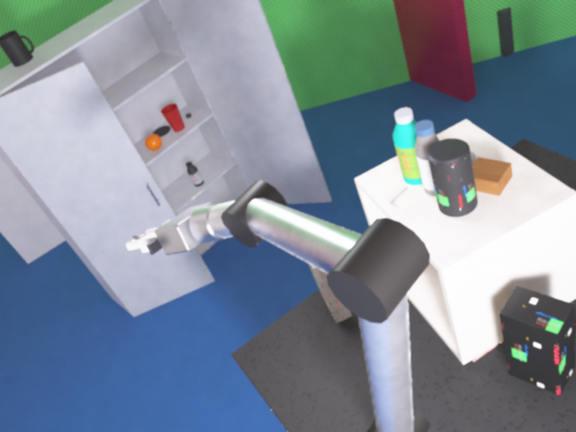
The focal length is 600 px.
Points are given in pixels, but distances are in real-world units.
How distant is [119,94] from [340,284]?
218.5cm

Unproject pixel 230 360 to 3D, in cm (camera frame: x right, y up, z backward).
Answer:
(-23.2, -58.6, -242.7)

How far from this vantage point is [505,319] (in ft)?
3.07

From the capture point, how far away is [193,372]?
2.44 m

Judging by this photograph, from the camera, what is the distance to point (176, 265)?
105.89 inches

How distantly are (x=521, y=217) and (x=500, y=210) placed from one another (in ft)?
0.12

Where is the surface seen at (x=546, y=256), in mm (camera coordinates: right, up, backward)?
(439, -68, -1006)

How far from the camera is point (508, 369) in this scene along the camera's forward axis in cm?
103.1

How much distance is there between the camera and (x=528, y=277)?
3.344ft

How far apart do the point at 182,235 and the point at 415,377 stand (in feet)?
1.70

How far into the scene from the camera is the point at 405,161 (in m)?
1.06

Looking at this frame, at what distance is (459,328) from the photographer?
102.1 centimetres

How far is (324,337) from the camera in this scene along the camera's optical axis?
1233 millimetres

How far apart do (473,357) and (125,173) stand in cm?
166.0

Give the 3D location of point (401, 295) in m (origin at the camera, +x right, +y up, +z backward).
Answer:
(0.100, -0.070, -0.526)

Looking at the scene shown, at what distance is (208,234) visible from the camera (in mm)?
888

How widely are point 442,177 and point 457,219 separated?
0.09m

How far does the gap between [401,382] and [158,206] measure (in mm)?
1947
